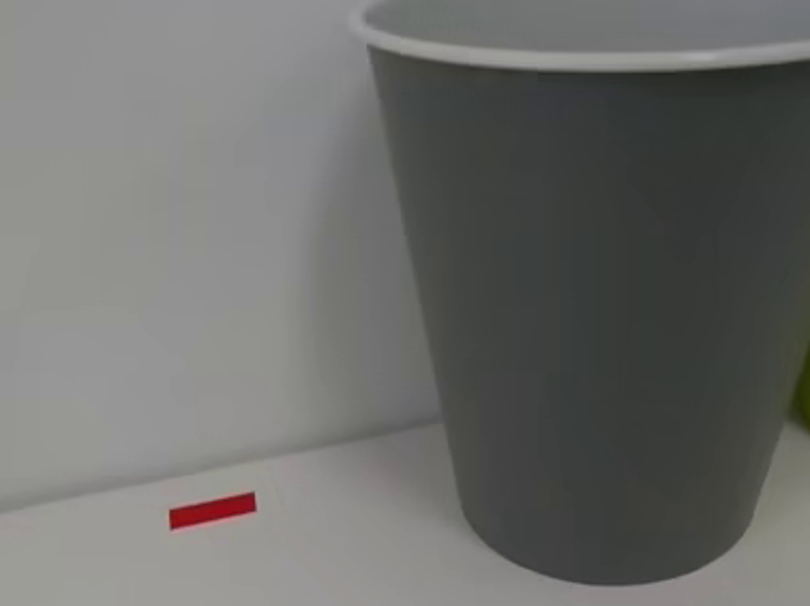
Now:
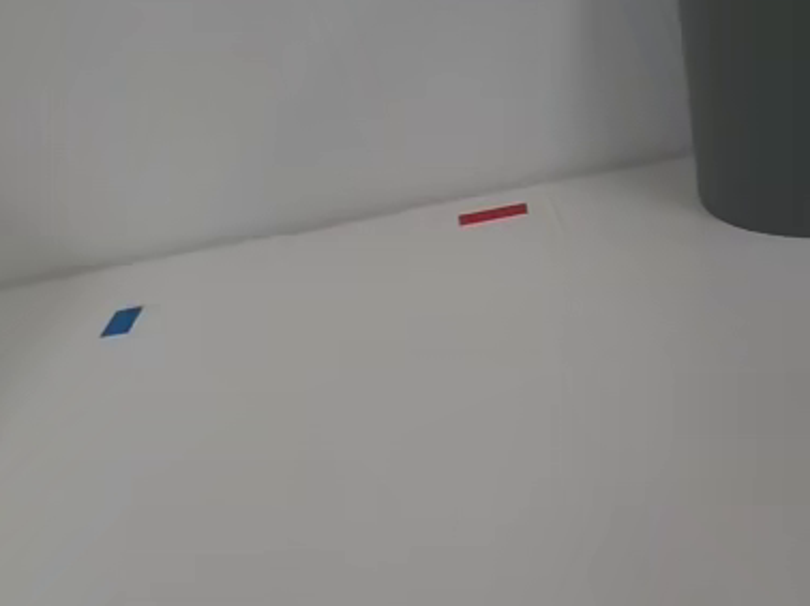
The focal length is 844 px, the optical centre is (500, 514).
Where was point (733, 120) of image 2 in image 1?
[492, 465]
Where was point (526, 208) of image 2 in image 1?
[253, 503]
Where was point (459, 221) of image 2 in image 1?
[170, 519]
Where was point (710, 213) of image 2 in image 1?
[470, 529]
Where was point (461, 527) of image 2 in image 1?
out of view
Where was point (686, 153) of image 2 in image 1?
[437, 418]
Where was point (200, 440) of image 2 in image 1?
out of view
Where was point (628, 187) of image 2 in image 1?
[374, 473]
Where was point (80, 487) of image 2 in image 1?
out of view
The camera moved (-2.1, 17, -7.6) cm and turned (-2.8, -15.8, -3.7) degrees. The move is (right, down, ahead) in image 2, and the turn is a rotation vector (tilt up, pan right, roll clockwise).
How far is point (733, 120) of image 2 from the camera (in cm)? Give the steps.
Same point in image 1: (492, 465)
Lens distortion: small
Corrected for the turn = (492, 465) rotated by (2.8, 15.8, 3.7) degrees = (735, 428)
Disparity in y = 428 - 120 = 308 px
Pixels from centre = 428 - 514 = -86 px
Depth = (focal length * move down - pixels from centre * move ahead) / disparity = (844 * 17 - (-86) * (-7.6)) / 308 = (14348 - 653.6) / 308 = 13694.4 / 308 = 44.5 cm
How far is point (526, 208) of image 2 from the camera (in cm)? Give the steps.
Same point in image 1: (253, 503)
Lens distortion: small
Corrected for the turn = (253, 503) rotated by (2.8, 15.8, 3.7) degrees = (495, 455)
Disparity in y = 455 - 208 = 247 px
Pixels from centre = 455 - 514 = -59 px
Depth = (focal length * move down - pixels from centre * move ahead) / disparity = (844 * 17 - (-59) * (-7.6)) / 247 = (14348 - 448.4) / 247 = 13899.6 / 247 = 56.3 cm
